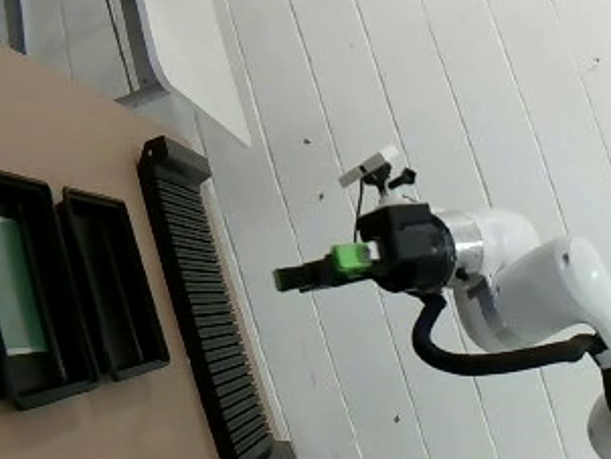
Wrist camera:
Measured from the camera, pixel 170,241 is 928 mm away.
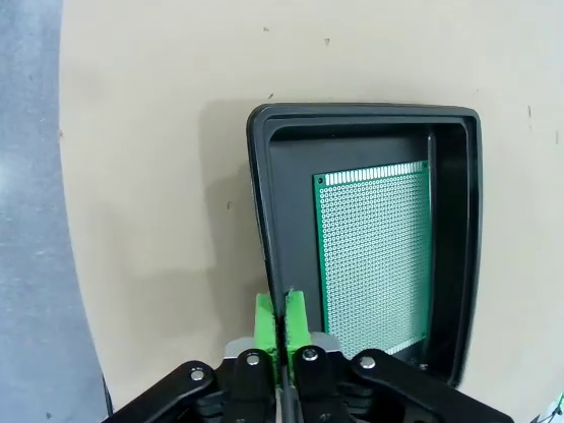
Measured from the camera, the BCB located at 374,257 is 195 mm away.
